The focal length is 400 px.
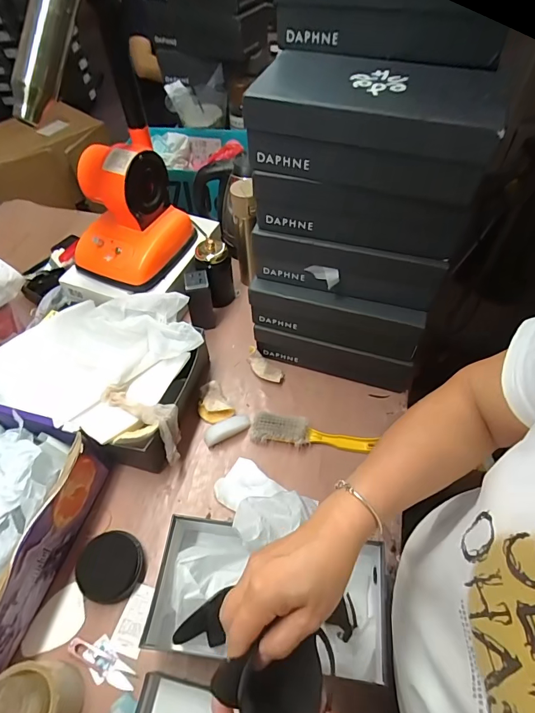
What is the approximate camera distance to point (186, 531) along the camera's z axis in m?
0.640

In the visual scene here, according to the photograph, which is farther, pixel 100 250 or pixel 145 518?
pixel 100 250

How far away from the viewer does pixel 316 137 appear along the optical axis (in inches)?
19.23

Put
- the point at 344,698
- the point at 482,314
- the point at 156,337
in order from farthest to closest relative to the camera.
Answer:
the point at 482,314 → the point at 156,337 → the point at 344,698

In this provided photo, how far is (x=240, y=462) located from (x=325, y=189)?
1.469 ft

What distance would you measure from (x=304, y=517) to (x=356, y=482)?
19.4 centimetres

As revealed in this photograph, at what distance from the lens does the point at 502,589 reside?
0.258 m

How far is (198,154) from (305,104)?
0.780 m

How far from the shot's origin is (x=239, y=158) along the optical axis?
2.829 ft

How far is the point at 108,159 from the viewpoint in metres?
0.709

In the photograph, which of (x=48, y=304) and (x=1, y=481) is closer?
(x=1, y=481)

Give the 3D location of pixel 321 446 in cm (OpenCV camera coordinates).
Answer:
(9.5, 16.0, 71.0)

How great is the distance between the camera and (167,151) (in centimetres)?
112.1

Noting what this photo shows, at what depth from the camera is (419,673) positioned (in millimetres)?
367

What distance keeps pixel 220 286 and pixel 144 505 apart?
1.519 ft

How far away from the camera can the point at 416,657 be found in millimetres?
375

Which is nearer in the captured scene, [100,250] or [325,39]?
[325,39]

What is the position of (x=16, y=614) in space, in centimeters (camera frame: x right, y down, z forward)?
(-32.6, 33.5, 52.2)

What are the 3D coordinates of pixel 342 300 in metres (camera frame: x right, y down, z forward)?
(0.122, -0.091, 0.659)

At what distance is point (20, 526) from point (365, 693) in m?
0.469

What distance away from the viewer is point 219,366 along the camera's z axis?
81.6 centimetres

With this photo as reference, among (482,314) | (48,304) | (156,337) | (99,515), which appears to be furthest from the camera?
(482,314)

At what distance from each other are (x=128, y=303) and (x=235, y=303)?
0.839 feet
